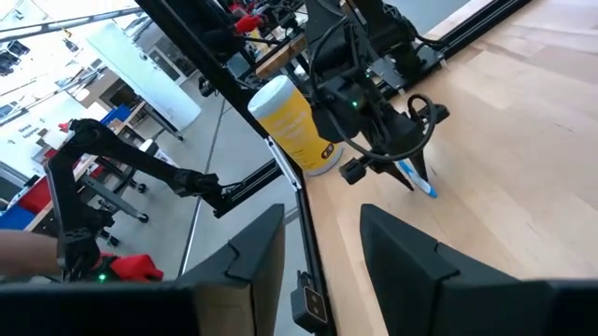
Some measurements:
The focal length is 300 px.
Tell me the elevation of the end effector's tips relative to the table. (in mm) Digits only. 306
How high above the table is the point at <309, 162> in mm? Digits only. 37
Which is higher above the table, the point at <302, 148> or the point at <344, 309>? point at <302, 148>
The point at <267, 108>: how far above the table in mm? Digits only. 193
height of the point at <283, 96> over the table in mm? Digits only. 189
